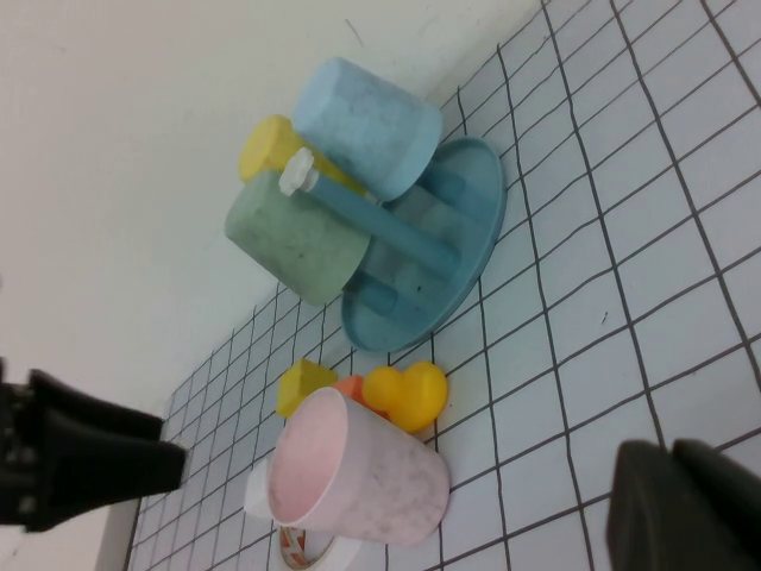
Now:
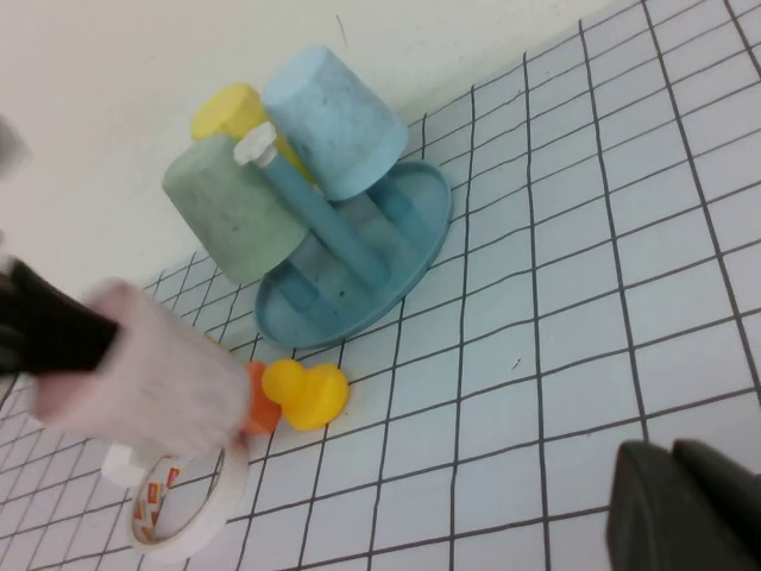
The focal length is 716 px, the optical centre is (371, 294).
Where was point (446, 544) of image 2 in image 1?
[576, 514]
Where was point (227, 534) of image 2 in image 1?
[369, 545]
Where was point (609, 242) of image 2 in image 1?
[671, 168]
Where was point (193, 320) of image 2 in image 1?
[291, 347]
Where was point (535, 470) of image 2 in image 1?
[648, 421]
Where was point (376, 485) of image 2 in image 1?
[495, 470]
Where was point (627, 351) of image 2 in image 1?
[715, 277]
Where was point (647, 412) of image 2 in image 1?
[749, 336]
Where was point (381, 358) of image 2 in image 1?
[471, 343]
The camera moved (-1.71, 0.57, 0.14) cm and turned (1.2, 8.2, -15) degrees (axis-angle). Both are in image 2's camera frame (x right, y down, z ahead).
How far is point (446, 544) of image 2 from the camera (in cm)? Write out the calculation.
Match in image 1: (576, 514)
Lens distortion: small
With the camera's turn undone = (576, 514) rotated by (-1.2, -8.2, 15) degrees = (407, 557)
Disparity in x = 407 − 446 = -39 px
Pixels from centre = 407 − 371 = 36 px
Depth = (focal length × move right − pixels from centre × move ahead) / disparity = (716 × (-1.71) − 36 × 0.14) / (-39) = (-1224.36 − 5.04) / (-39) = -1229.4 / (-39) = 31.5 cm
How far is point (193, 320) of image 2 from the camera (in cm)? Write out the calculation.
Match in image 1: (291, 347)
Lens distortion: small
With the camera's turn undone = (291, 347) rotated by (-1.2, -8.2, 15) degrees = (172, 327)
Disparity in x = 172 − 193 = -21 px
Pixels from centre = 172 − 371 = -199 px
Depth = (focal length × move right − pixels from centre × move ahead) / disparity = (716 × (-1.71) − (-199) × 0.14) / (-21) = (-1224.36 − (-27.86)) / (-21) = -1196.5 / (-21) = 57.0 cm
